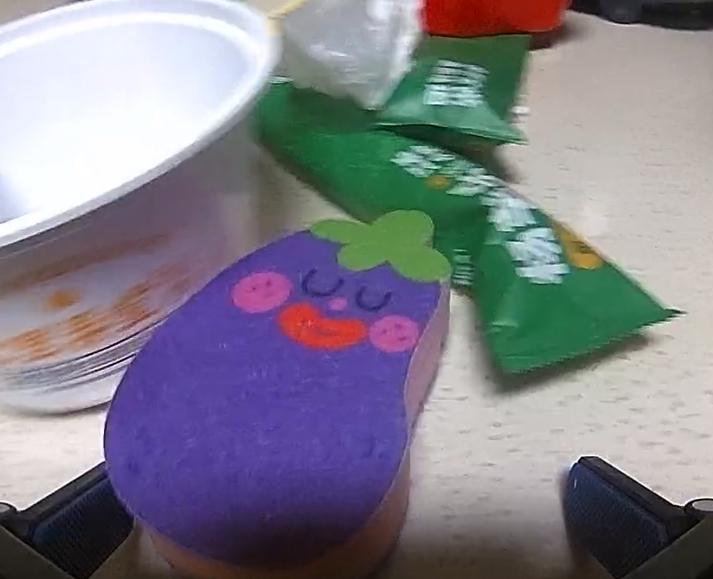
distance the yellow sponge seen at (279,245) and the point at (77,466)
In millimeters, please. There isn't a yellow sponge in this view.
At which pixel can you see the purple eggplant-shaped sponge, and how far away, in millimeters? (268,383), 130 millimetres
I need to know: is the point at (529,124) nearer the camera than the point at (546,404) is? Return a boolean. false
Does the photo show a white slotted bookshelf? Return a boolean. false
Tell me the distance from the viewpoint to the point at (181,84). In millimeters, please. The point at (181,84) sits 207 millimetres from the camera.
